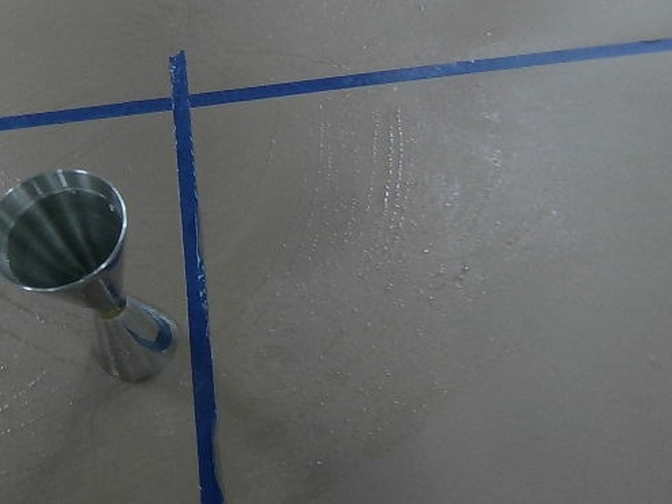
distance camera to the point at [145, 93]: 392 millimetres
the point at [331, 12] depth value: 428 millimetres
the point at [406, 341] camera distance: 322 millimetres
